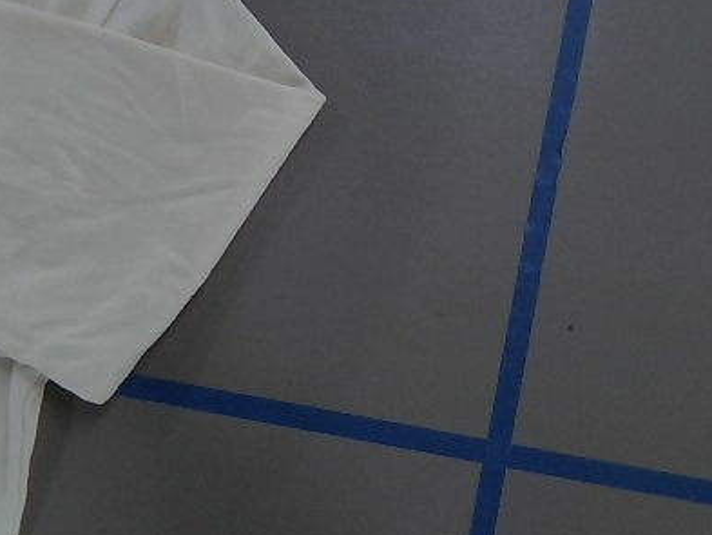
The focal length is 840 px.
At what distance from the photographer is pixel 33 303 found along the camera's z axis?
1.087 ft

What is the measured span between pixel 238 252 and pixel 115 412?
83mm

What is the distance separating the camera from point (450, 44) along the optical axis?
35.6cm

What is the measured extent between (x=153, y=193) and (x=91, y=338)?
2.50 inches

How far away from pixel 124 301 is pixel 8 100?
9.7cm

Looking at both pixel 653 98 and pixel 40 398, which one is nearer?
pixel 40 398

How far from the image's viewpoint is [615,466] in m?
0.356

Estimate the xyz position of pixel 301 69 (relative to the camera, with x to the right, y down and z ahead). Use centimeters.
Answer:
(-2.3, -8.3, 35.1)

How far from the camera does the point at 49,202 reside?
0.338 meters

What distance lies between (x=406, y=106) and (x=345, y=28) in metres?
0.042

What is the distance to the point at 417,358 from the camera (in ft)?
1.150

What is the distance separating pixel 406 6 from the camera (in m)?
0.355

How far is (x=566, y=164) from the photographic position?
358mm

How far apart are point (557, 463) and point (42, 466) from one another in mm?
212

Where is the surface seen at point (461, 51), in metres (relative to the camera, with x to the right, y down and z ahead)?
(0.044, -0.091, 0.356)

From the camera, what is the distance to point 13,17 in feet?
1.117

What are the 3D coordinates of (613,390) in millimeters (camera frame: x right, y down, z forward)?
(107, 51, 357)

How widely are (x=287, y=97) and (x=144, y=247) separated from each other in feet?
0.279

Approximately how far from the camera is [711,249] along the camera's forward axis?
362 millimetres
